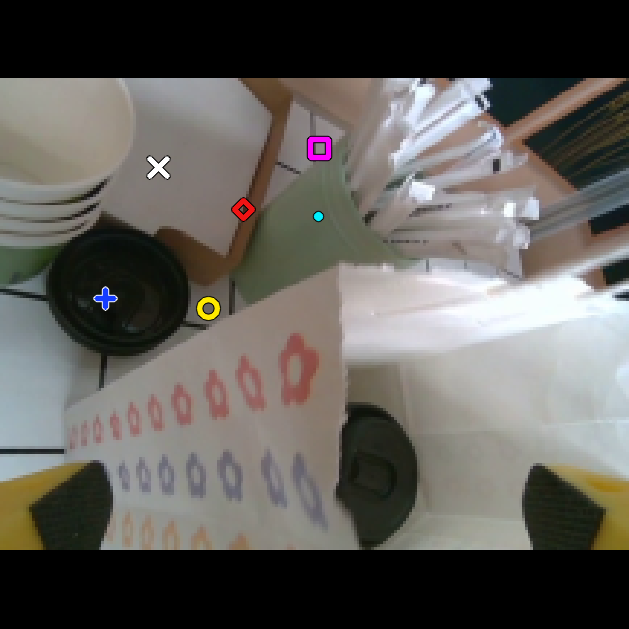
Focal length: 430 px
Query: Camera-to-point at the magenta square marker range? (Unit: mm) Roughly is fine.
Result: That's 525 mm.
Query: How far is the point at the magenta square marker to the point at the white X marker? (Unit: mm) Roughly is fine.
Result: 240 mm or so.
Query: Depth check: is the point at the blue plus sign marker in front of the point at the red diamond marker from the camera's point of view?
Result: Yes
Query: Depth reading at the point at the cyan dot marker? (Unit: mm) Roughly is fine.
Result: Looks like 300 mm.
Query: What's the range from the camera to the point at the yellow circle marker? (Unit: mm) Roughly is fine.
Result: Roughly 368 mm from the viewpoint.
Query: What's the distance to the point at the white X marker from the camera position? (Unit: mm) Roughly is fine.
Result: Its depth is about 341 mm.
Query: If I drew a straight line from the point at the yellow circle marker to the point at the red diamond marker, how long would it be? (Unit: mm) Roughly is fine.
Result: They're about 95 mm apart.
